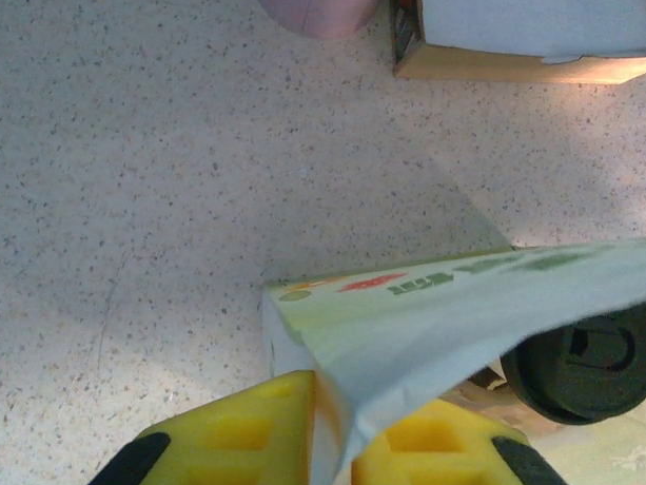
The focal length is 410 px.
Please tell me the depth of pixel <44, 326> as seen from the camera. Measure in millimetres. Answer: 277 mm
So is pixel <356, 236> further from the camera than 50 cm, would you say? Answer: no
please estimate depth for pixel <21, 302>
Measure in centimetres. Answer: 27.5 cm
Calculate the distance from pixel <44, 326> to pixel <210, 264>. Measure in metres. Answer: 0.117 m
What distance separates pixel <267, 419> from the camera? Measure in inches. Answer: 2.7 in
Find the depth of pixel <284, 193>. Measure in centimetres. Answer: 30.5 cm
